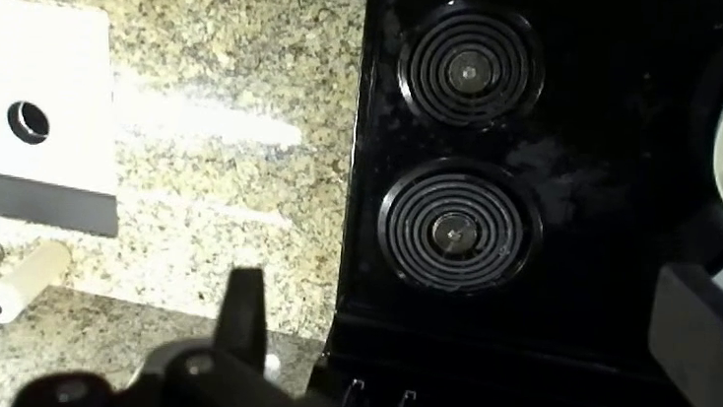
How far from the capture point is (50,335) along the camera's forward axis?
119.3cm

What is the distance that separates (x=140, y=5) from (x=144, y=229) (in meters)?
0.39

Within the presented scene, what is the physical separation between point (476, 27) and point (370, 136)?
0.675ft

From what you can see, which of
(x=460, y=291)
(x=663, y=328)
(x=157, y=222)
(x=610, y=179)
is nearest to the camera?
(x=663, y=328)

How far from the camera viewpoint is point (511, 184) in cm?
101.9

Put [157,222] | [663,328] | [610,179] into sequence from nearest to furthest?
[663,328], [610,179], [157,222]

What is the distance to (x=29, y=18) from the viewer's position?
1.25 metres

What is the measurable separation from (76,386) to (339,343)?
1010 mm

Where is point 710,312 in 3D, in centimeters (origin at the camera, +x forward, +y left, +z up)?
(14.1, -6.7, -2.1)

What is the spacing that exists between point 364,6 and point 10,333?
0.79 metres

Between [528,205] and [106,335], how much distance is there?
28.76 inches

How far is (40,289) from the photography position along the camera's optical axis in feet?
4.04

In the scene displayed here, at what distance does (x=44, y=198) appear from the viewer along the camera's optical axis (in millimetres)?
1363

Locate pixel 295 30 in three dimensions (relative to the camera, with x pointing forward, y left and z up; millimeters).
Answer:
(1030, 95, 246)

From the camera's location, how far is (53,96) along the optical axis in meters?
1.33

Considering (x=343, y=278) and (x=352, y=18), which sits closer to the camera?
(x=352, y=18)

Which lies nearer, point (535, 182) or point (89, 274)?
point (535, 182)

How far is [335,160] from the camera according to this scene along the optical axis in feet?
3.64

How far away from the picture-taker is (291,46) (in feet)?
3.42

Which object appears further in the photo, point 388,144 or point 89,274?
point 89,274

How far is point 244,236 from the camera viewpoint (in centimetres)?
121.0

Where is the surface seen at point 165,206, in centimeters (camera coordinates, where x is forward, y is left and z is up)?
(121.4, 33.3, -0.5)

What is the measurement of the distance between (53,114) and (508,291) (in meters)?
0.90
